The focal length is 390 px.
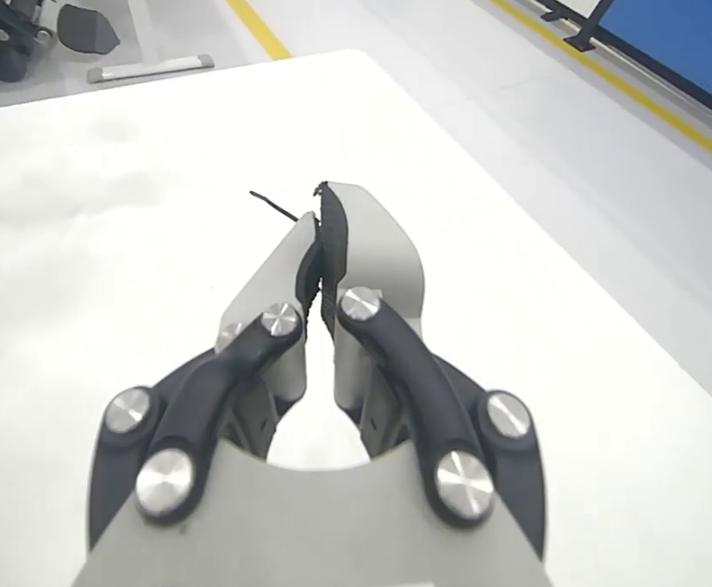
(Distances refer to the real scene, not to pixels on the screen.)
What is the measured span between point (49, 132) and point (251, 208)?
0.26 metres

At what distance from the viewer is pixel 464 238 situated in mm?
447

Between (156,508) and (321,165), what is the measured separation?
0.44 m

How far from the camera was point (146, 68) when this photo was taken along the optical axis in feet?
3.95

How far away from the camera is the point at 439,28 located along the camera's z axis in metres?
1.63

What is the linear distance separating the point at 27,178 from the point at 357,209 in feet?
1.55

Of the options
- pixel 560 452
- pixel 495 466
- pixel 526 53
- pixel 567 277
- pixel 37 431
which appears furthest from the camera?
pixel 526 53

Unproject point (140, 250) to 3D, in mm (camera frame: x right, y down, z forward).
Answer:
(-221, -47, 389)

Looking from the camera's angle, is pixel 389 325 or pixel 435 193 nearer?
pixel 389 325

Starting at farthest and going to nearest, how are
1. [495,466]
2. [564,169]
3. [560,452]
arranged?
1. [564,169]
2. [560,452]
3. [495,466]

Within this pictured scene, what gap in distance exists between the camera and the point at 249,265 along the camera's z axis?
400 millimetres

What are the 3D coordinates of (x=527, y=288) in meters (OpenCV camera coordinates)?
(0.189, -0.010, 0.434)

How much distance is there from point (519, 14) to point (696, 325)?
5.321 feet

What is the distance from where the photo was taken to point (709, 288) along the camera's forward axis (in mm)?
1227

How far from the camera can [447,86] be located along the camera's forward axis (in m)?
1.47

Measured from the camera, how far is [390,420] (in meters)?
0.08

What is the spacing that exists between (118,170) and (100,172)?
1.9cm

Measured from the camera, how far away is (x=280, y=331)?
0.08m

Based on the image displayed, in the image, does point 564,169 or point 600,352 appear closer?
point 600,352

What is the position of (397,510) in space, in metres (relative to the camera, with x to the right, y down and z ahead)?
(0.006, 0.030, 0.063)

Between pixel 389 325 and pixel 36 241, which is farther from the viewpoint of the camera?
pixel 36 241

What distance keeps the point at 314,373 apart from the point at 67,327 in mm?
225

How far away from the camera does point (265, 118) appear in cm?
47.2
